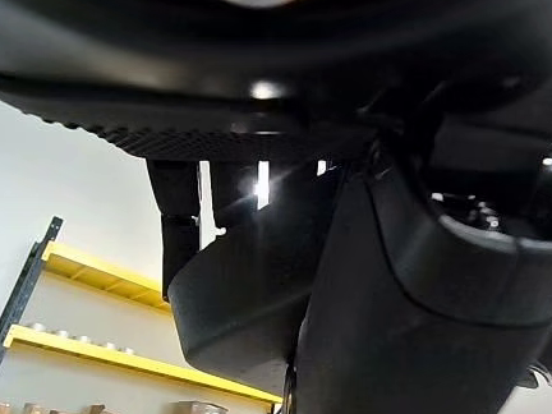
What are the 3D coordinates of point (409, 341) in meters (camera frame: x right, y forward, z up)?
(0.022, 0.063, -0.022)

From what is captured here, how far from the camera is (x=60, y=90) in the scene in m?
0.060

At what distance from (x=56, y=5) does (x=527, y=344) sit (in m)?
0.085

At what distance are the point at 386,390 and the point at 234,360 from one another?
0.160 feet

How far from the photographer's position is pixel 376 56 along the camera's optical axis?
0.054 metres

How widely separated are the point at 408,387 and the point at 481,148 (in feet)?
0.139

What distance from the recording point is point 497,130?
0.186ft

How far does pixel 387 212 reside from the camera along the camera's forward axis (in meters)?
0.061

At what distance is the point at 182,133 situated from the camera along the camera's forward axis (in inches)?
2.89

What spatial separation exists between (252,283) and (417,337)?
5.0 centimetres

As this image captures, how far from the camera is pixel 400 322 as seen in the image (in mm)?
62

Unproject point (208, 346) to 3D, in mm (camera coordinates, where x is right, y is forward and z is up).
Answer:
(-19, 104, -39)

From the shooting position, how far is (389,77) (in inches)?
2.23

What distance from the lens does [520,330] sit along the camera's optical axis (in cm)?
6.2

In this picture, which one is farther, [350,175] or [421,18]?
[350,175]

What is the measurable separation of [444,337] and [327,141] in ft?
0.124

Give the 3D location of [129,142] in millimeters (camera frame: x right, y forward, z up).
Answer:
(-32, 84, 14)

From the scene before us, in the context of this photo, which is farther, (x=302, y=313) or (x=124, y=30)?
(x=302, y=313)

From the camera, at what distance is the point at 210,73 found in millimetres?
57

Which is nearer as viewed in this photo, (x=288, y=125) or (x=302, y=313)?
(x=288, y=125)
